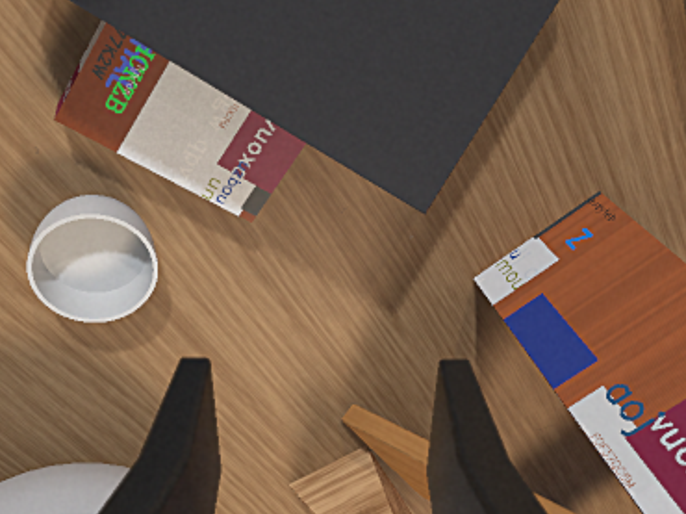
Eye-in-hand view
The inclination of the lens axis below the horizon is 57°.
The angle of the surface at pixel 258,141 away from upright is 90°.
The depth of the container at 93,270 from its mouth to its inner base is 12 millimetres.
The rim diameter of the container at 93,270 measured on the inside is 30 millimetres.
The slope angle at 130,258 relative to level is 0°.
